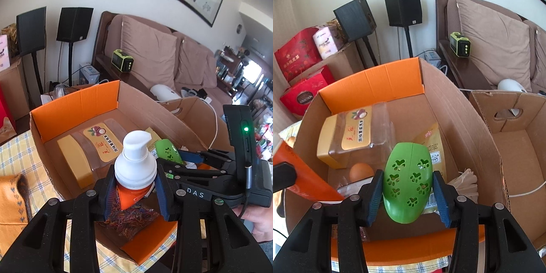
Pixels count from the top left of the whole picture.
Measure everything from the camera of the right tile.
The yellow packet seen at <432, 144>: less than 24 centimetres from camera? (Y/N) Y
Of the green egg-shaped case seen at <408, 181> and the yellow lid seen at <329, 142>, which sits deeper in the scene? My answer is the yellow lid.
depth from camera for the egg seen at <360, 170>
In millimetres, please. About 174 millimetres from the camera.
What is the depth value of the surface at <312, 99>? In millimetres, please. It's about 494 millimetres away.
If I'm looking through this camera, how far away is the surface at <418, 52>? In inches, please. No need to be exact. The camera is 32 inches from the surface at <418, 52>.
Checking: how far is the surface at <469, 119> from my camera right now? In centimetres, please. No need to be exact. 15 centimetres from the camera.
